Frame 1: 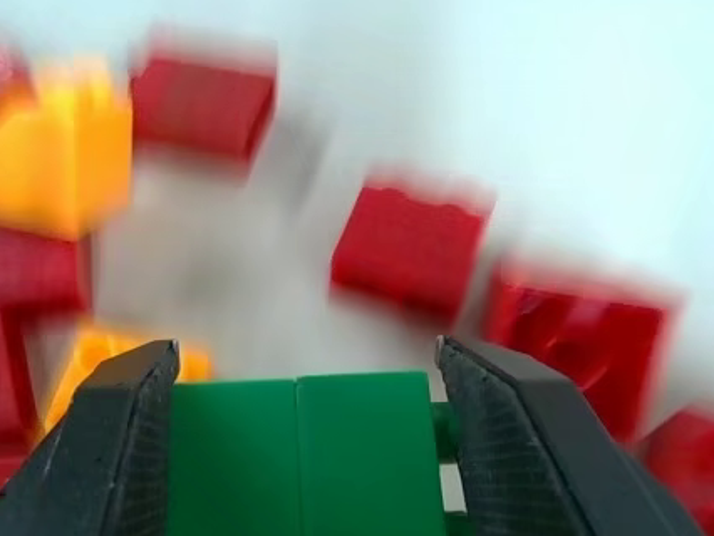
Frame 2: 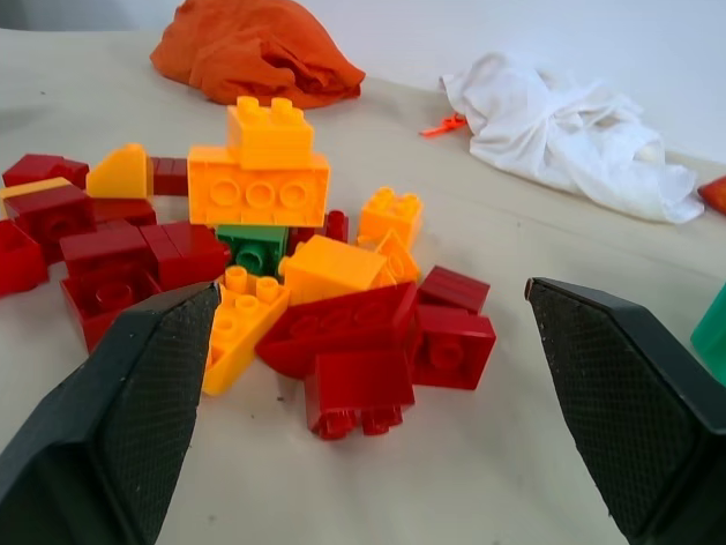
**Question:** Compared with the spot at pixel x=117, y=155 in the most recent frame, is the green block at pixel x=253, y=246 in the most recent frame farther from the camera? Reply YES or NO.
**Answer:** NO.

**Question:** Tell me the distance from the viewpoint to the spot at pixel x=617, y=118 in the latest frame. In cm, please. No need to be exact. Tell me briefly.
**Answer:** 51 centimetres, roughly.

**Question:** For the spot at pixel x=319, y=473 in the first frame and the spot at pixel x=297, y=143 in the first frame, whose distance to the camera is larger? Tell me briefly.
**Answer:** The spot at pixel x=297, y=143 in the first frame is further.

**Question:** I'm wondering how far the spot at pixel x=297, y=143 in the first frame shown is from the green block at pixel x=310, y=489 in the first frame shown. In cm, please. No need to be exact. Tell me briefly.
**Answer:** 12 centimetres or so.

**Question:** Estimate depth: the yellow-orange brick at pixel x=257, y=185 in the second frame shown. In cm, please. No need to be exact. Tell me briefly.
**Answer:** I'd say 20 centimetres.

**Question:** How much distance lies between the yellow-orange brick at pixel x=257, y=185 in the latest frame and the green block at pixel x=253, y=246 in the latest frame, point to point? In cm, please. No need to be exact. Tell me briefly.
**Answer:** My estimate is 3 centimetres.

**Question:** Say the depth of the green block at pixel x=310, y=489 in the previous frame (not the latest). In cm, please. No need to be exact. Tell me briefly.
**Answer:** It's about 9 centimetres away.

